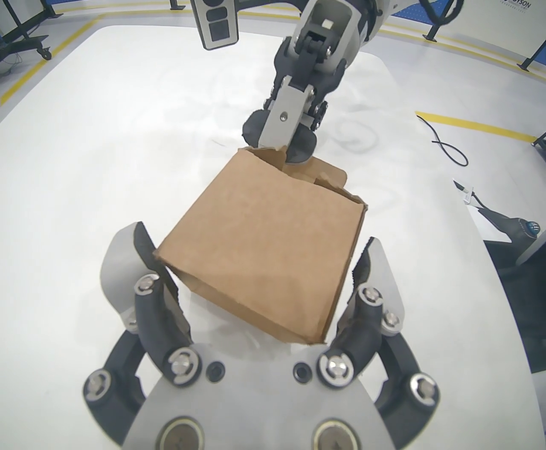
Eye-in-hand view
Tell me the distance from the viewpoint to the carton near (264, 239). Answer in inches. Format: JSON Answer: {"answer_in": 3.9}
Which of the spot at (483, 272) and the spot at (42, 322) is at the greater distance from the camera? Format: JSON Answer: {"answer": "spot at (483, 272)"}
What is the true 3D distance from the carton near (264, 239) to the spot at (42, 322)? Answer in inches. Format: JSON Answer: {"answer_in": 7.1}
